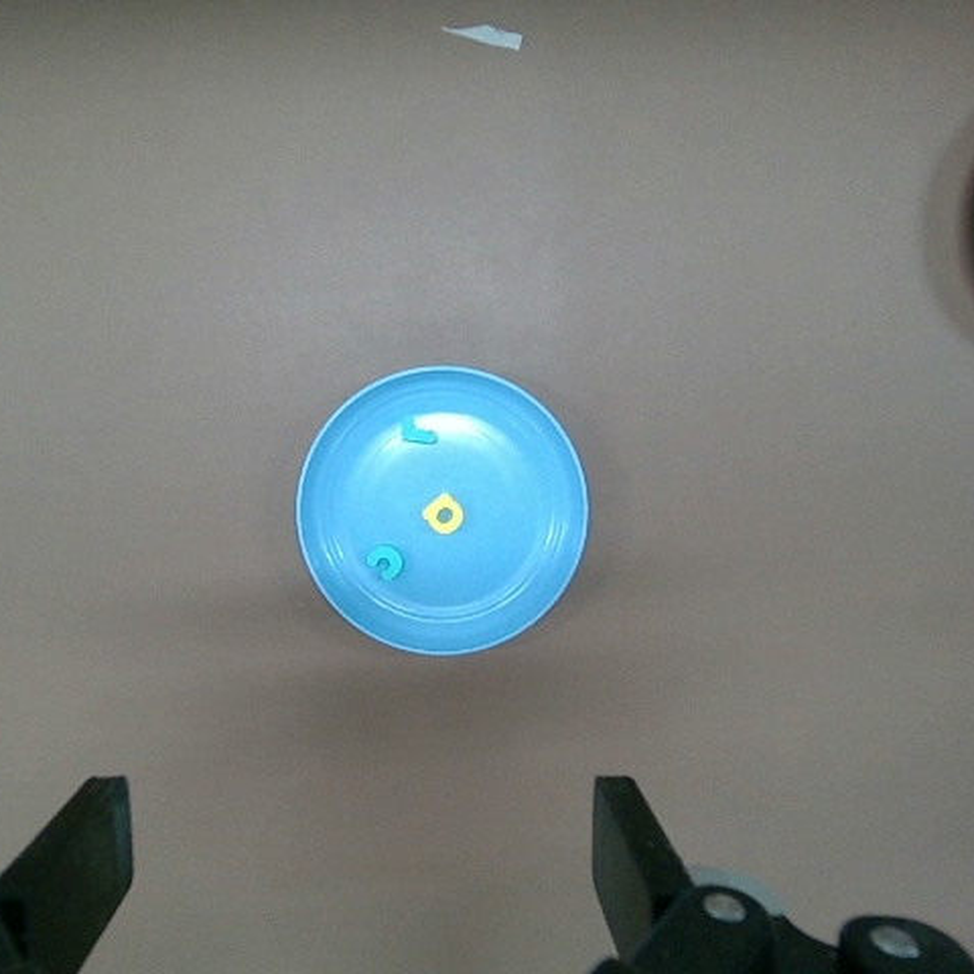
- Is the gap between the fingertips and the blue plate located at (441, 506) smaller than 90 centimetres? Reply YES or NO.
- YES
